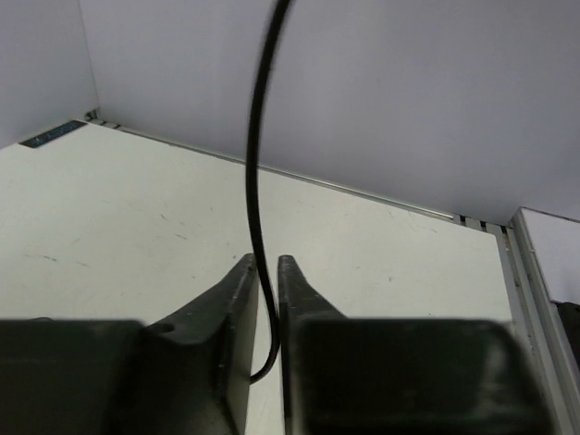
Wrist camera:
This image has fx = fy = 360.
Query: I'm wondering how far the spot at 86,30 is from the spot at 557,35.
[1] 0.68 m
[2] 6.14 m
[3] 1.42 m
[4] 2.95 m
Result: 1
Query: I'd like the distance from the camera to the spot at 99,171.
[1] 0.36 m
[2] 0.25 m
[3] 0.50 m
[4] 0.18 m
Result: 3
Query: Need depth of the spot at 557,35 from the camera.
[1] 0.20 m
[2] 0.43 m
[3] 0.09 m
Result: 2
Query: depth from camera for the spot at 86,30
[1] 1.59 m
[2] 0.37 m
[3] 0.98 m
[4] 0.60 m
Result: 4
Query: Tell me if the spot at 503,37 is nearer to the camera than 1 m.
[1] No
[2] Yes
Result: 2
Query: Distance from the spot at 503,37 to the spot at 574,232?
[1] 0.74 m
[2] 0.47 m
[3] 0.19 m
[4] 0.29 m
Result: 4
